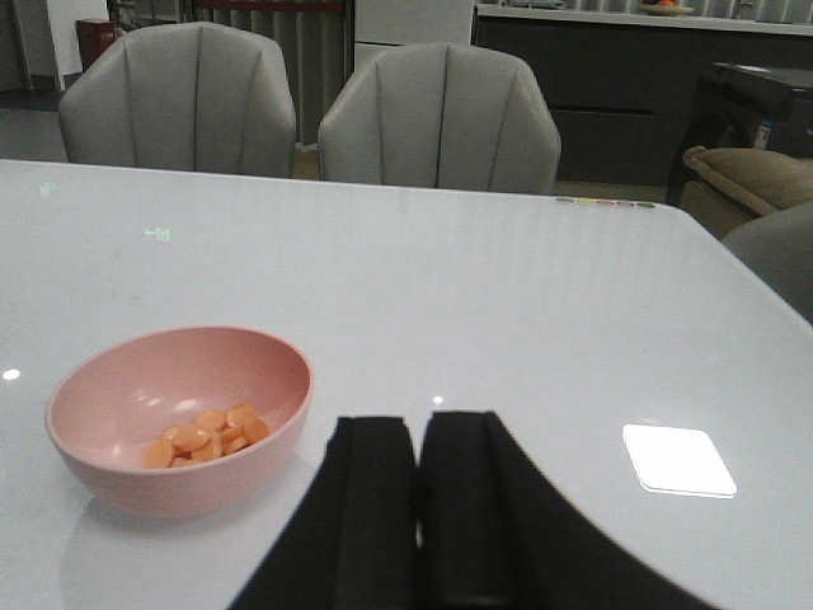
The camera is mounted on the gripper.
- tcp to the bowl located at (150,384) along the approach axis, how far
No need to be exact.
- 23 cm
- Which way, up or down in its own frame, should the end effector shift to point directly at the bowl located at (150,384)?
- down
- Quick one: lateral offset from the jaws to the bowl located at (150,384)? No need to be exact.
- left: 15 cm
